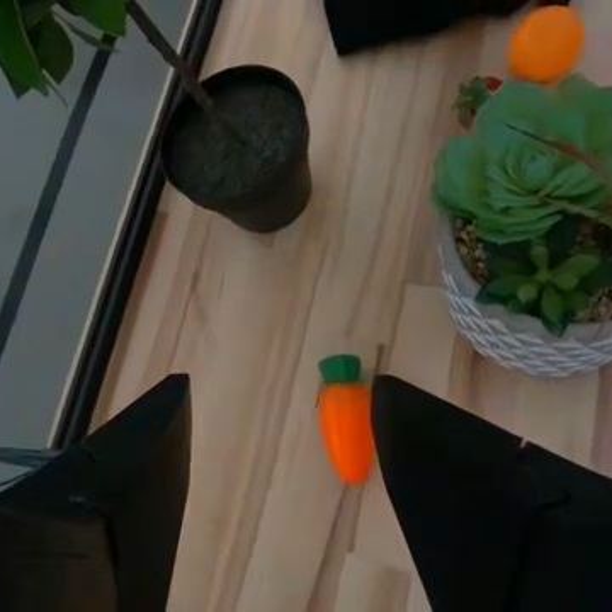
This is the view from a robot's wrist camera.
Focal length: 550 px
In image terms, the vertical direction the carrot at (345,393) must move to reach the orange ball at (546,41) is up.
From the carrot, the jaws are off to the left as seen in the photo.
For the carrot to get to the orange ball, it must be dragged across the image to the right.
